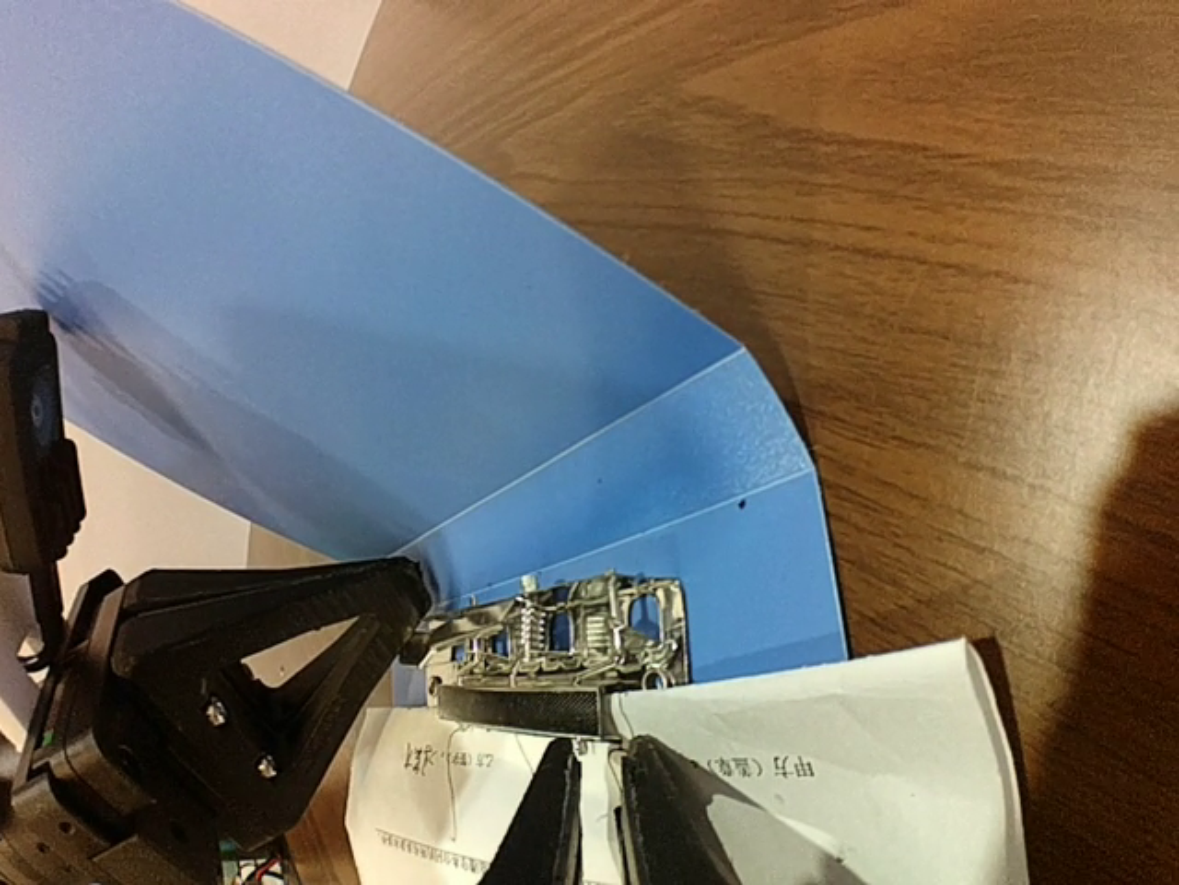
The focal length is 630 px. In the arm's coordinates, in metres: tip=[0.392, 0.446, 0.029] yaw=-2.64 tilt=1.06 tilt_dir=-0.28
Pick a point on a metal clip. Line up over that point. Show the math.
Metal clip: pixel (562, 637)
Where the gripper would land: (615, 761)
Error right in the picture ≈ -0.015 m
Error up in the picture ≈ 0.020 m
Picture right, in the arm's axes = (cos(yaw), sin(yaw)) = (cos(-2.64), sin(-2.64)) = (-0.877, -0.481)
Picture up, in the arm's axes = (-sin(yaw), cos(yaw)) = (0.481, -0.877)
Move = error right × picture right + error up × picture up = -0.015 × (-0.877, -0.481) + 0.020 × (0.481, -0.877) = (0.023, -0.010) m
Target = tip + move = (0.392, 0.446) + (0.023, -0.010) = (0.415, 0.436) m
Length of the move = √(0.023² + (-0.010)²) = 0.025 m
Lined up to begin with (within 0.02 m)? 0.025 ≥ 0.02, so no
